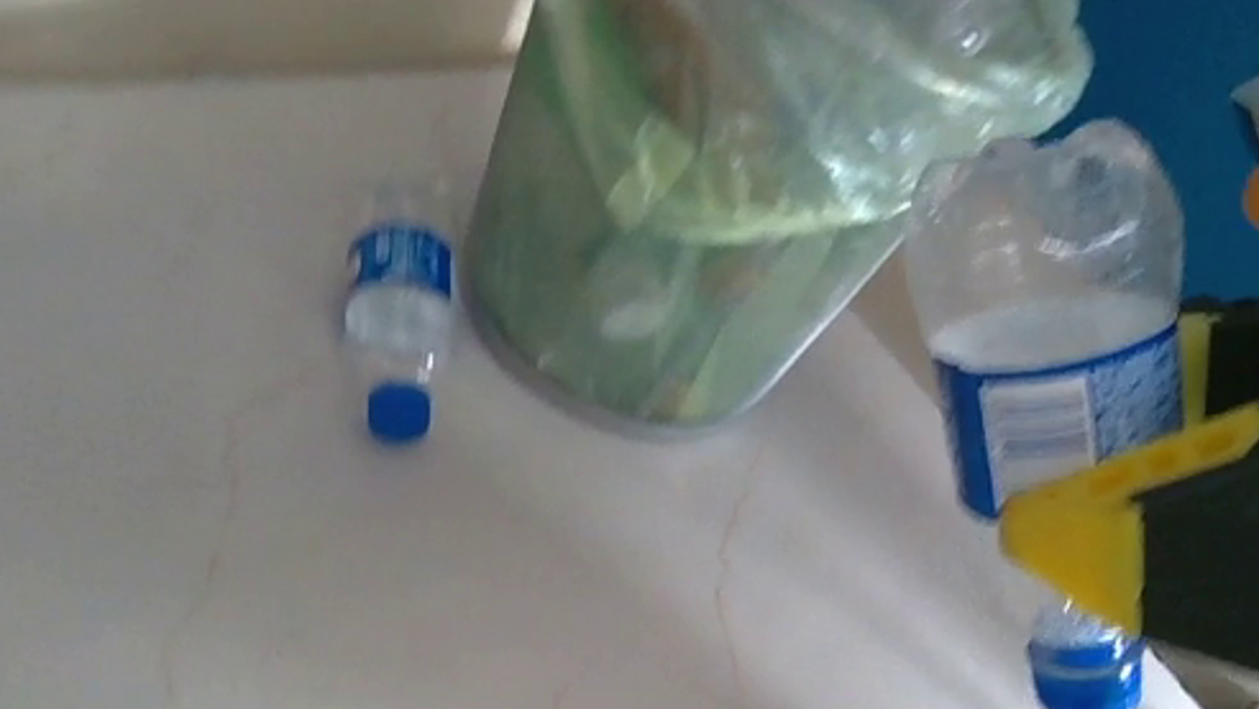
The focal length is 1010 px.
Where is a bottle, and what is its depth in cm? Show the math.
Location: (405, 290)
Edges: (346, 314), (454, 314)
Size in the image = 454 - 346 = 108 px
Physical size: about 5.8 cm
Distance from the camera = focal length * physical size / size in the image = 1010 * 5.8 / 108 = 54.2 cm
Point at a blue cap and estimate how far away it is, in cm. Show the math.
Location: (397, 405)
Edges: (367, 413), (431, 413)
Size in the image = 431 - 367 = 64 px
Physical size: about 3.1 cm
Distance from the camera = focal length * physical size / size in the image = 1010 * 3.1 / 64 = 48.9 cm
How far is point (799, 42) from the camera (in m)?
0.382
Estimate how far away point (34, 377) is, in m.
0.448
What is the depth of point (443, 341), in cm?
52.6
